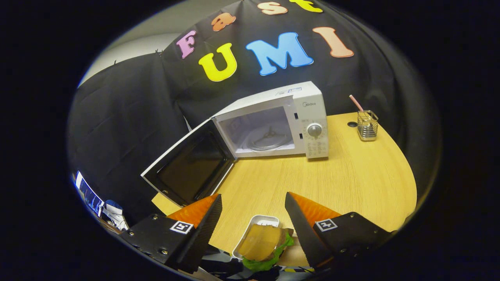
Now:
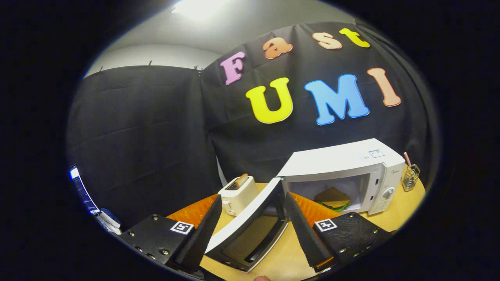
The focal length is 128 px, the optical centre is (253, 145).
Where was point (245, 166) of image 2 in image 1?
hidden
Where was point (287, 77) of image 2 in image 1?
[230, 42]
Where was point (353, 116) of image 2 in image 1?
[295, 65]
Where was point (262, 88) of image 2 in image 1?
[211, 54]
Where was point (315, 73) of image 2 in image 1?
[256, 35]
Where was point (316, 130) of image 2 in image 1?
[261, 80]
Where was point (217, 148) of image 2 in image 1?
[184, 111]
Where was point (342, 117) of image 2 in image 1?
[284, 67]
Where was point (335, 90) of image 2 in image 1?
[275, 46]
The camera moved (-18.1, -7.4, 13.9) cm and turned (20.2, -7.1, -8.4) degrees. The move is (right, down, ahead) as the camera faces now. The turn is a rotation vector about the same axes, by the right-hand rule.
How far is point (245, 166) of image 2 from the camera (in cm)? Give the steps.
Same point in image 1: hidden, so can't triangulate
Estimated depth ≈ 97.6 cm
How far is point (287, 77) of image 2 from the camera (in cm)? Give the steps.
Same point in image 1: (230, 42)
Lens distortion: too large to triangulate
Estimated depth ≈ 70.1 cm
